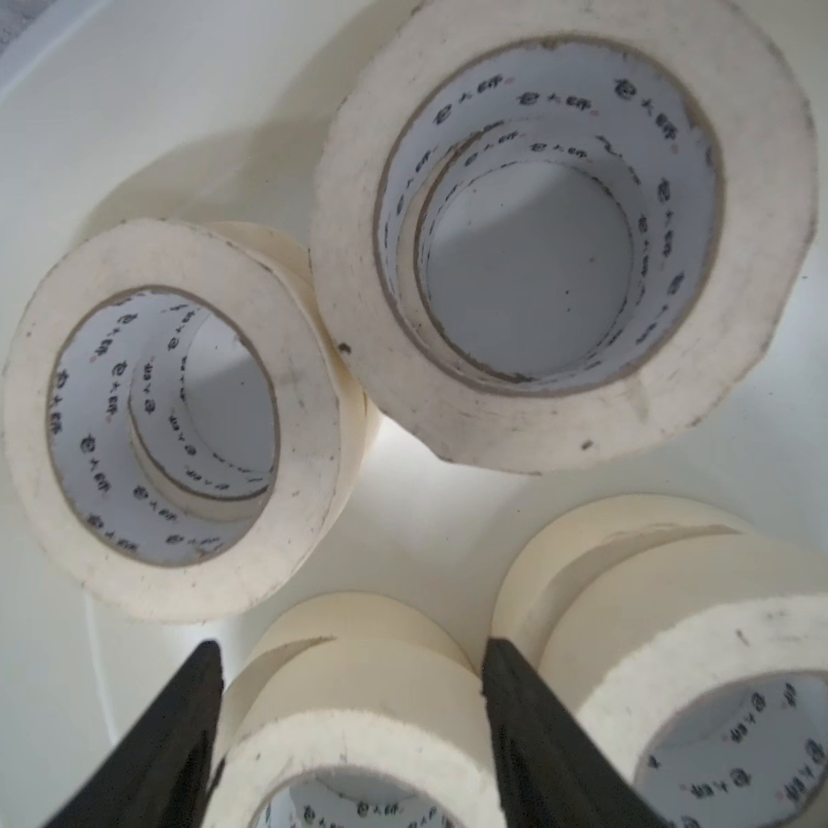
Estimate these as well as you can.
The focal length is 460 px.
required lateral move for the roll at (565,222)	right
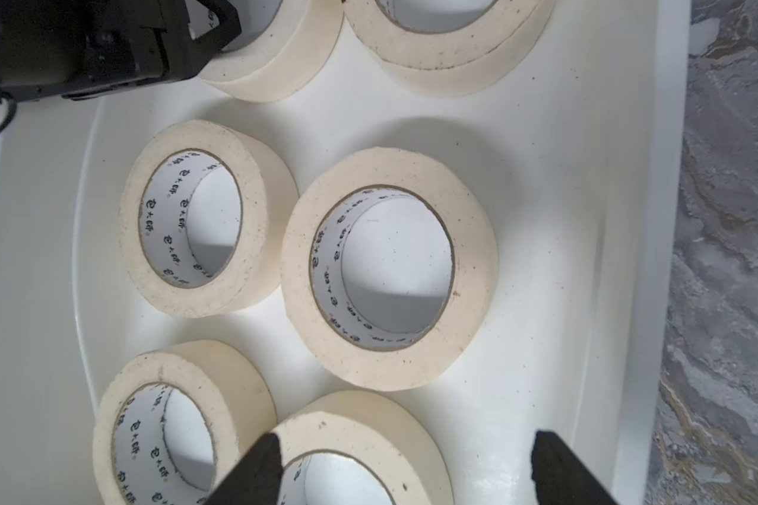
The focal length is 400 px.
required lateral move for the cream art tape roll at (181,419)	left
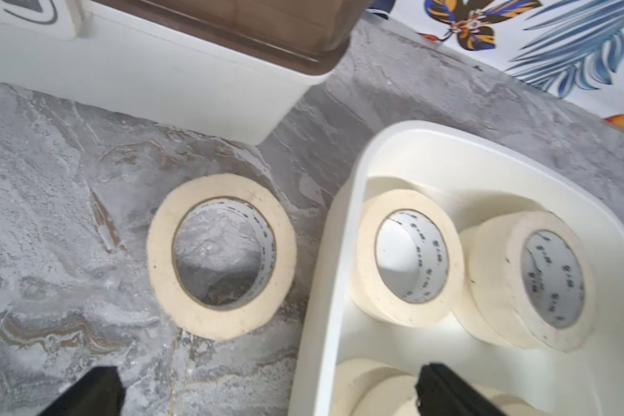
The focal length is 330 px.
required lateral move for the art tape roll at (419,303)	right
